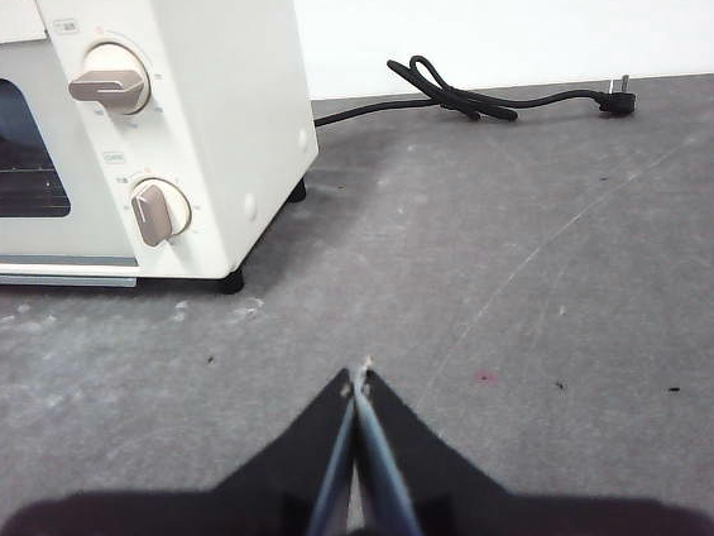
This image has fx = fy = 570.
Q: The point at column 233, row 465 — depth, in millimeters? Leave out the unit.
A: 268
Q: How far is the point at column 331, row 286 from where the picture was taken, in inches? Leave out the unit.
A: 15.3
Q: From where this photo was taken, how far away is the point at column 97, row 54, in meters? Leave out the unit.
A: 0.291
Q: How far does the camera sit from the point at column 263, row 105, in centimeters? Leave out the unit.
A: 39.6
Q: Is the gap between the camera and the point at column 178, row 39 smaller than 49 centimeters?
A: Yes.
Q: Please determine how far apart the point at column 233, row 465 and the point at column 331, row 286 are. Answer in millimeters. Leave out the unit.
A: 150
